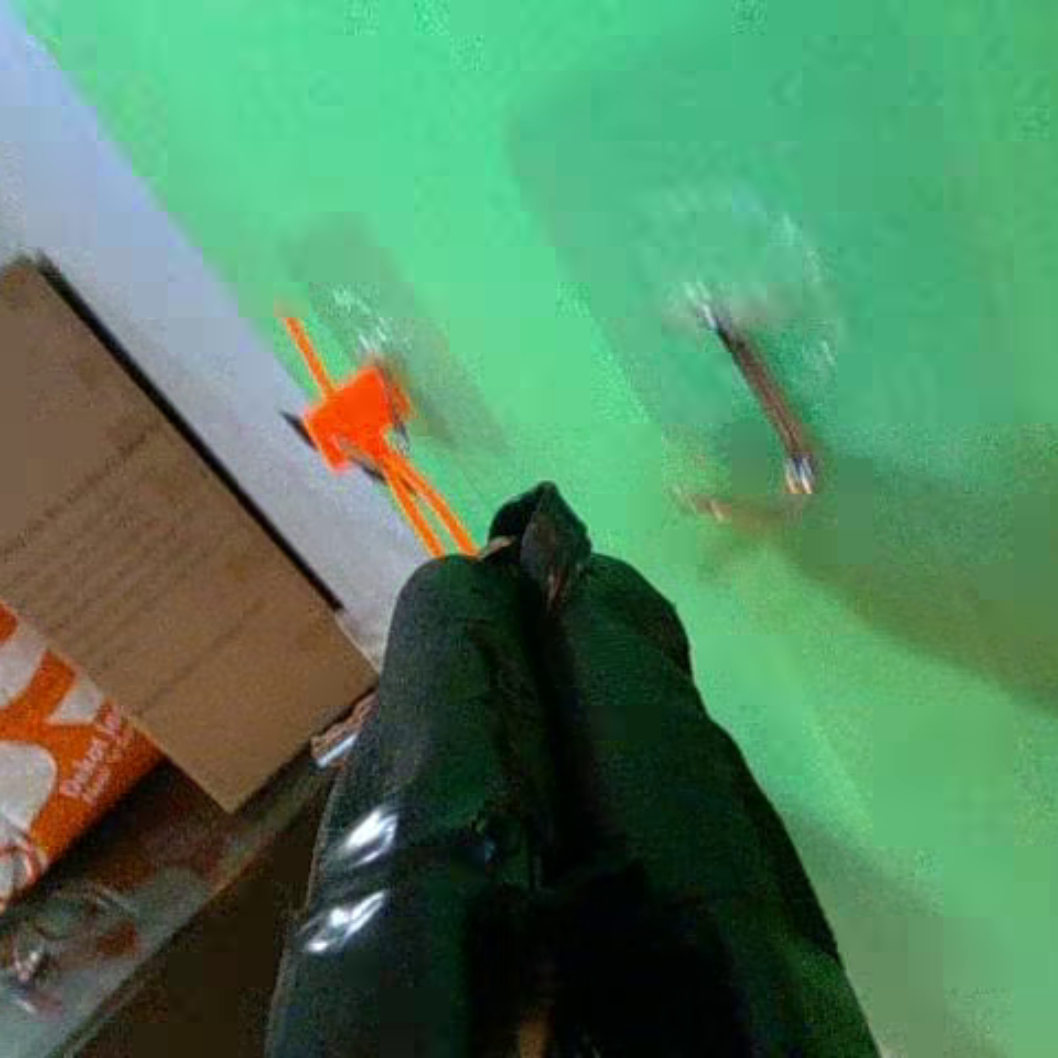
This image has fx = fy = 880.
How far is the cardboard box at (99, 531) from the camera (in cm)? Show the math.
Real span ≈ 15.8 cm
Edge pixels: (18, 613), (189, 441)
Span in the image = √((189 - 18)² + (613 - 441)²) = 243 px
Distance from the camera = focal length · real span / span in the image = 880 · 15.8 / 243 = 57.2 cm
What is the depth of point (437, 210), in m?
0.134
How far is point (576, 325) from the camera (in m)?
0.125
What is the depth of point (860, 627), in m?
0.120
